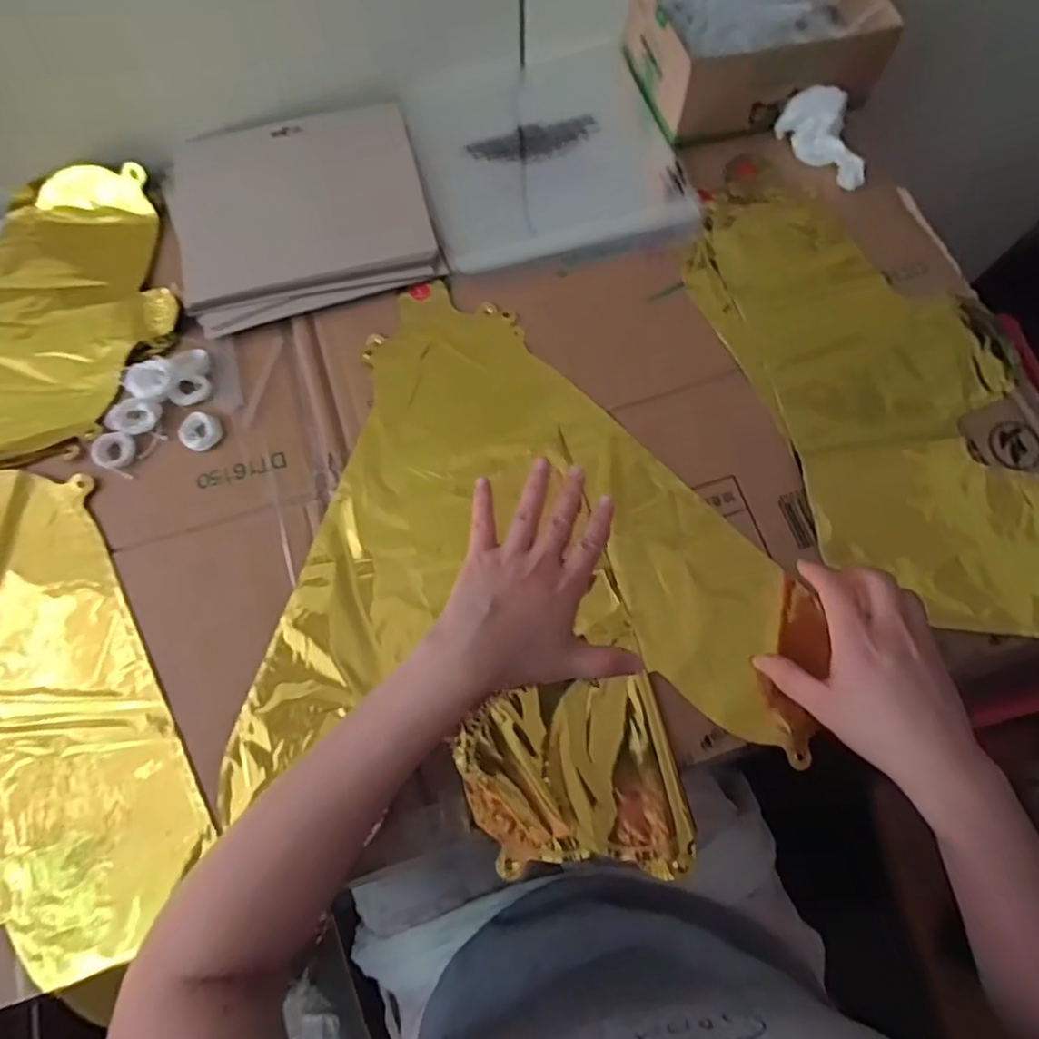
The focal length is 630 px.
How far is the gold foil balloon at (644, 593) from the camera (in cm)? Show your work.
Endpoints: (409, 291), (225, 826)
Physical span: about 38.6 cm
Span in the image = sqrt((409 - 225)^2 + (826 - 291)^2) = 566 px
Distance from the camera = focal length * physical span / span in the image = 630 * 38.6 / 566 = 43.0 cm
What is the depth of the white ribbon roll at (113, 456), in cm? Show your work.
Endpoints: (89, 453), (137, 453)
Physical span: about 3.4 cm
Span in the image = 137 - 89 = 48 px
Distance from the camera = focal length * physical span / span in the image = 630 * 3.4 / 48 = 44.6 cm
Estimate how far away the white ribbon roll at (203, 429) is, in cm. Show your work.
Endpoints: (177, 432), (223, 432)
Physical span: about 3.3 cm
Span in the image = 223 - 177 = 46 px
Distance from the camera = focal length * physical span / span in the image = 630 * 3.3 / 46 = 45.2 cm
